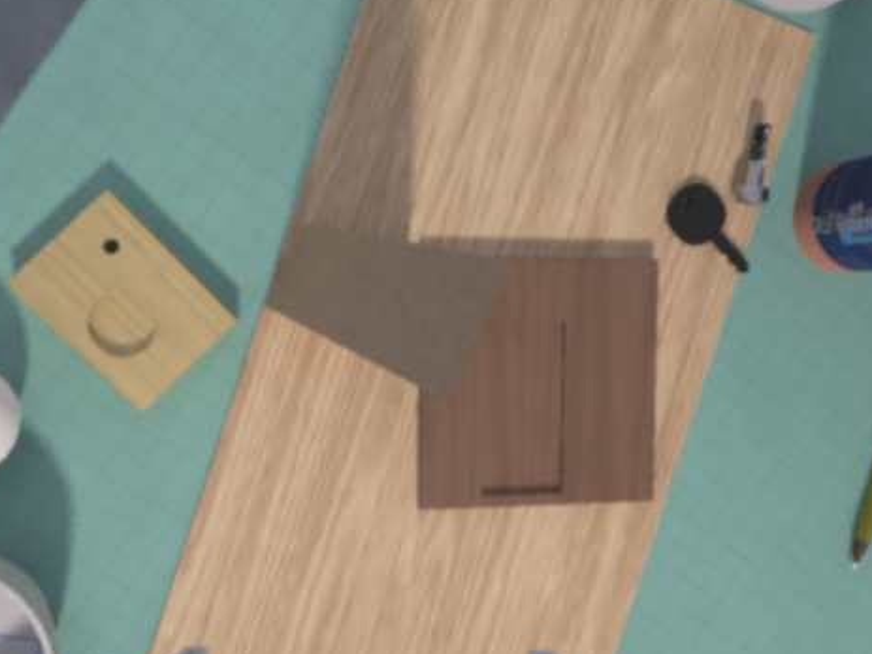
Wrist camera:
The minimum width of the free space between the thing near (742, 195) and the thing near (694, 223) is 0.5 cm.
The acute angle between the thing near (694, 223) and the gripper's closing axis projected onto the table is 44 deg.
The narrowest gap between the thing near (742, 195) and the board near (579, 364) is 5.0 cm.
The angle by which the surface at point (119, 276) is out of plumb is 90 deg.
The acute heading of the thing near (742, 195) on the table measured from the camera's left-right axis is 81 deg.
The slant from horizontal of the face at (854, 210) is 90 deg.
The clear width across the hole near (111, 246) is 0.7 cm.
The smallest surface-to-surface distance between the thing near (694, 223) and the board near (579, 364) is 1.7 cm.
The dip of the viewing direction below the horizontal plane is 78 deg.
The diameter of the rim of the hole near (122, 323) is 2.9 cm.
